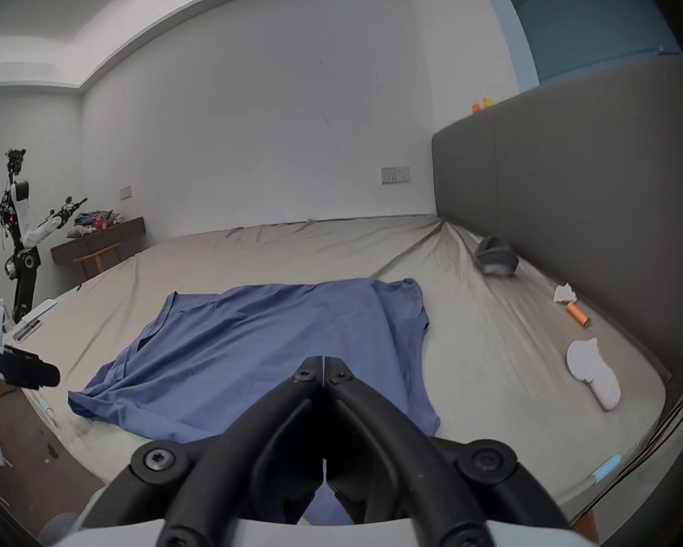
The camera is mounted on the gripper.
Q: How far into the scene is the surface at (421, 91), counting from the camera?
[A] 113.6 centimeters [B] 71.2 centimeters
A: A
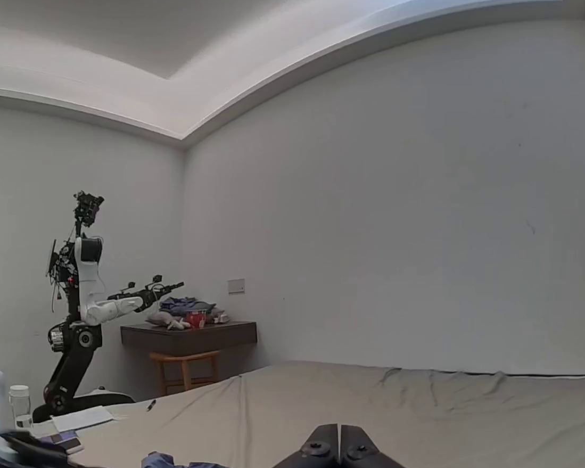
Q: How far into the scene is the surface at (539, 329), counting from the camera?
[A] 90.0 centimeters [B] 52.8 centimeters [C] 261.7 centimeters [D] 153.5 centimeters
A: A
